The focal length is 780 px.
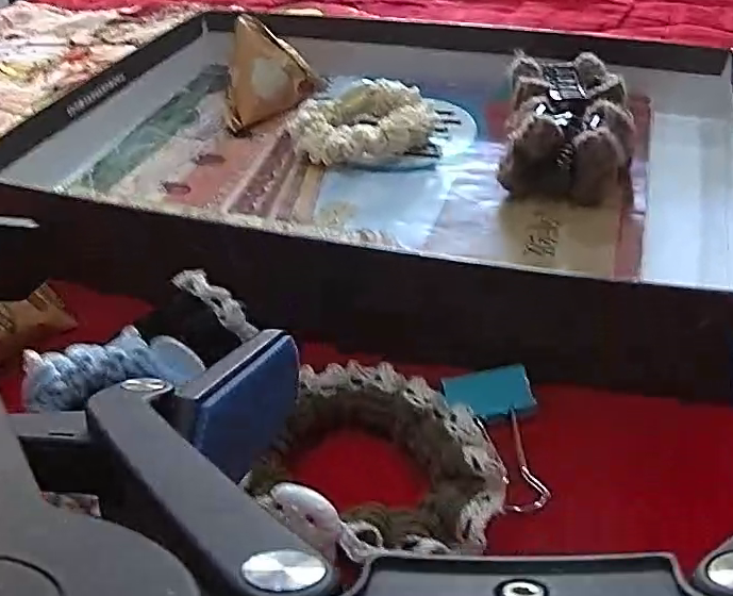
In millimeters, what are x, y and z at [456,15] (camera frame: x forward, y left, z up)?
(544, -63, 203)

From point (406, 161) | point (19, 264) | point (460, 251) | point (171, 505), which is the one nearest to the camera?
point (171, 505)

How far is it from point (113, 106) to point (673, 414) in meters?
0.32

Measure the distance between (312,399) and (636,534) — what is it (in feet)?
0.32

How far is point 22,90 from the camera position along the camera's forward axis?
1.637 ft

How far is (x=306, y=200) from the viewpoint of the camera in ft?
1.12

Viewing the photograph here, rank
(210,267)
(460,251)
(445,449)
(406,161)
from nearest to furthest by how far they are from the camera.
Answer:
(445,449), (210,267), (460,251), (406,161)

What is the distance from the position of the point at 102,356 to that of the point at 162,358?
1.9 cm

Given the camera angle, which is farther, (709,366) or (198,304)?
(198,304)

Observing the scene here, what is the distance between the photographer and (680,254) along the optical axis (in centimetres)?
28.2

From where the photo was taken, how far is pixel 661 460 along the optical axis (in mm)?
215

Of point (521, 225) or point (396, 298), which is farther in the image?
point (521, 225)

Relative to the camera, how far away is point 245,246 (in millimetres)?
262

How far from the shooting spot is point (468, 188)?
1.108 ft

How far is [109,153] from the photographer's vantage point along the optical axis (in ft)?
1.28

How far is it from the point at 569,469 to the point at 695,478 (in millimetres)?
36

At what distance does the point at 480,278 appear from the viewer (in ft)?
0.76

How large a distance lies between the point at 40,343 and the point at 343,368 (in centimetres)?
12.4

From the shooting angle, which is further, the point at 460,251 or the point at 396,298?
the point at 460,251

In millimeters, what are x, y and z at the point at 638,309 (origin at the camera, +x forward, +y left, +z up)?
(218, -77, -4)

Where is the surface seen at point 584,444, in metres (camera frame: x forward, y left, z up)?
(0.225, -0.062, -0.044)

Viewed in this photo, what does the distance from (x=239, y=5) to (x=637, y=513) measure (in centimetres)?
52.9

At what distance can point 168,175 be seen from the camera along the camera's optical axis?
371 mm
